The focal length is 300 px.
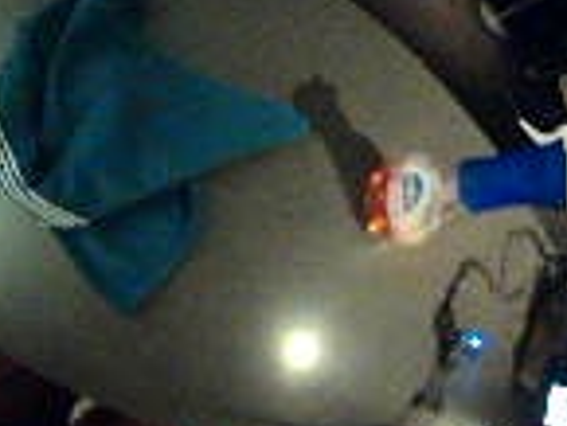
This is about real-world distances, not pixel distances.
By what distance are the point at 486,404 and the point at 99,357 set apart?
29.32 inches

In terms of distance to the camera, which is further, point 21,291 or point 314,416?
point 314,416

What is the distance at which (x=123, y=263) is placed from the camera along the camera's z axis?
287 mm

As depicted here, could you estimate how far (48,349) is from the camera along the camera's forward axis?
0.255 m

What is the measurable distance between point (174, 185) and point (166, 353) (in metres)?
0.195

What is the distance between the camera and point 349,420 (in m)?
0.367

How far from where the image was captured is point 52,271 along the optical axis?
0.272m

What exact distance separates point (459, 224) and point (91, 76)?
0.566 meters

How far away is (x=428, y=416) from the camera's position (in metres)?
0.423

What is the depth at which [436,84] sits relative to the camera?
19.14 inches

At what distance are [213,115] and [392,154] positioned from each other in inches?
10.23

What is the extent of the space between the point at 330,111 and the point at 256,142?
13.1 cm

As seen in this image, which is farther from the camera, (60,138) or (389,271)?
(389,271)

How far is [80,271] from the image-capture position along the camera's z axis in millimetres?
270

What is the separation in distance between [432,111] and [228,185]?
369mm

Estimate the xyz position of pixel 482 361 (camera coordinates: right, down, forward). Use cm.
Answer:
(41.3, 27.3, 48.3)

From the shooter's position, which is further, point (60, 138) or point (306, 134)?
point (306, 134)

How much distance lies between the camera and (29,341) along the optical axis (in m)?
0.248

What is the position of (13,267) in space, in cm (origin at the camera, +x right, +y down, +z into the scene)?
(-31.5, 5.0, 25.5)

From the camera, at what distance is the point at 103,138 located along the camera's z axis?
27.5 centimetres

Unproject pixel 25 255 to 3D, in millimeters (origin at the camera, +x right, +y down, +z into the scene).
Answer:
(-298, 37, 263)
